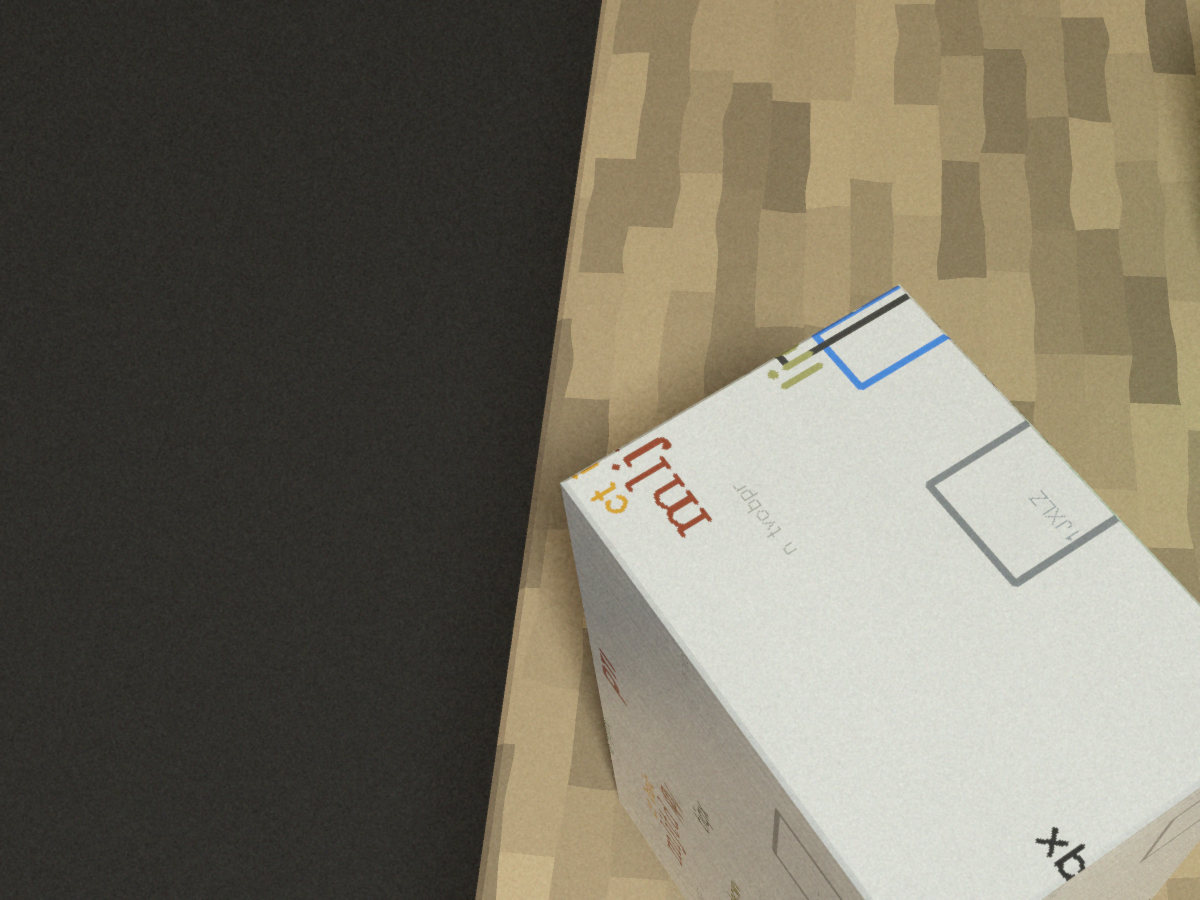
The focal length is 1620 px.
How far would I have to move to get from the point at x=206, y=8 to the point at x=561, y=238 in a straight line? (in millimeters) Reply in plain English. I get 444 millimetres.
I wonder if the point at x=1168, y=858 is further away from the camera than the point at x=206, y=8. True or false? False.
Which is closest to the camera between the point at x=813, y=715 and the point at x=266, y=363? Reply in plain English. The point at x=813, y=715 is closer.
